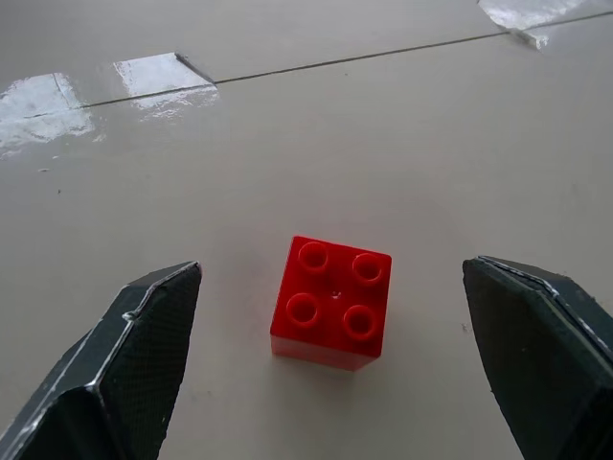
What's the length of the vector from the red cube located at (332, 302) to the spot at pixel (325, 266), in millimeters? 10 millimeters.
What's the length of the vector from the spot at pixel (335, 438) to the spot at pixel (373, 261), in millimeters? 59 millimeters.
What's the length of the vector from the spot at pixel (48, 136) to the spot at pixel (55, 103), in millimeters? 20 millimeters.
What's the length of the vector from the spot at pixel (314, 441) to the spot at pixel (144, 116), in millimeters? 158 millimeters.
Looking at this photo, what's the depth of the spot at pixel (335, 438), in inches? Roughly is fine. 5 inches.
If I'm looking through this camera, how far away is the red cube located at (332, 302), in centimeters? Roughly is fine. 11 centimeters.
